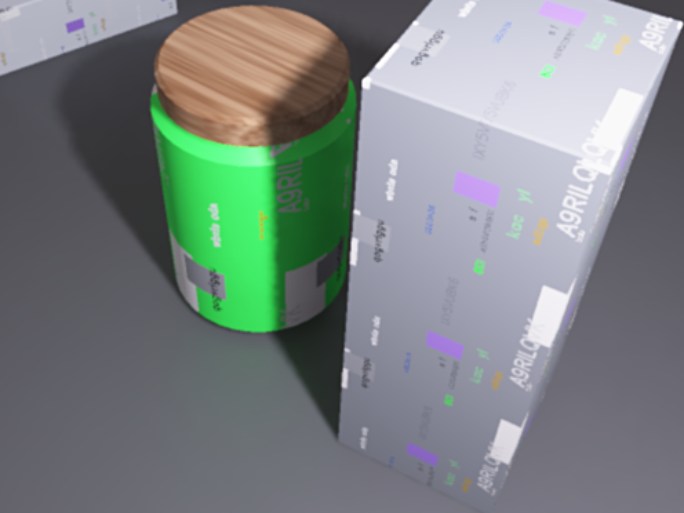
- closer to viewer the jar at pixel 255,163 vs the box at pixel 484,215: the box
- point 230,261 distance from lens: 39.8 cm
- nearer of point 352,93 and point 29,55: point 352,93
- point 144,69 behind point 348,184 (depth): 17.2 cm
- point 168,4 depth: 61.0 cm
- depth at point 429,185: 27.0 cm
